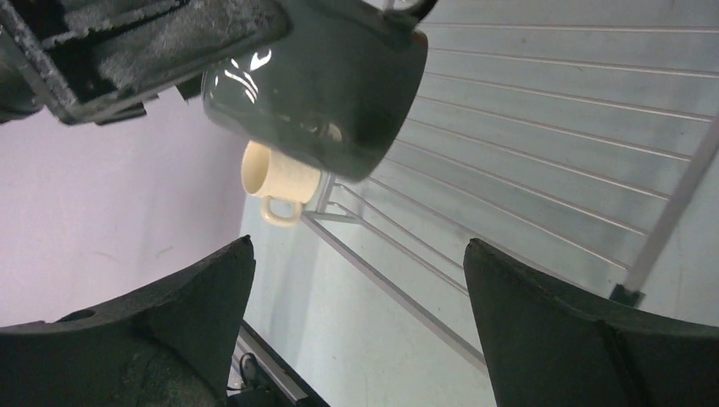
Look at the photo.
Suppose the dish rack at (x=550, y=156) gets nudged to the right in the picture; would it end up more centred? no
Suppose one were moved onto the camera's line of sight to the other, both keeping their distances. Which of the dark grey mug at (x=315, y=93) or the pale mug at (x=278, y=178) would be blocked? the pale mug
Suppose the lens is sharp at the distance of the dark grey mug at (x=315, y=93). Is the pale mug at (x=278, y=178) blurry from being in front of the focus or behind the focus? behind the focus
